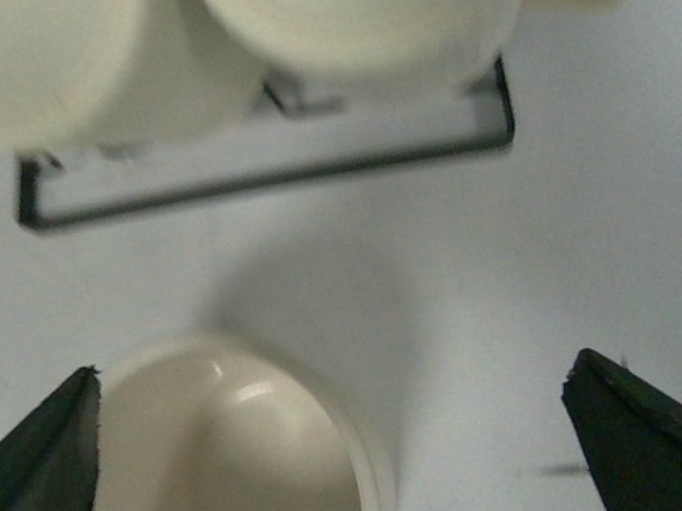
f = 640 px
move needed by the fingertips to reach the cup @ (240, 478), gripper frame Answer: 14 millimeters to the left, 138 millimeters down, 89 millimeters forward
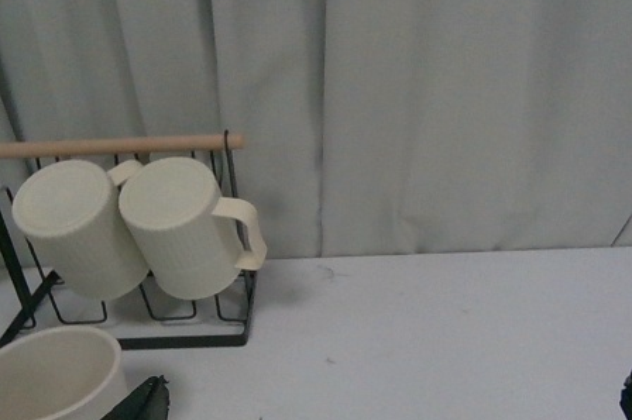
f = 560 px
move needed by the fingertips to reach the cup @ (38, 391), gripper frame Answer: 219 millimeters to the left, 219 millimeters down, 225 millimeters forward
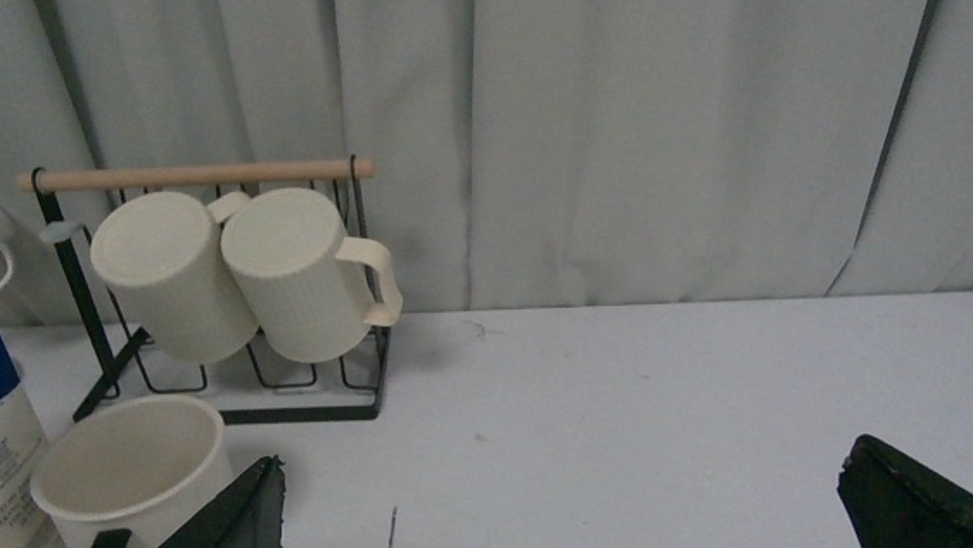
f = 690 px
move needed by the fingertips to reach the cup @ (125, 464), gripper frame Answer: 218 millimeters to the left, 213 millimeters down, 227 millimeters forward
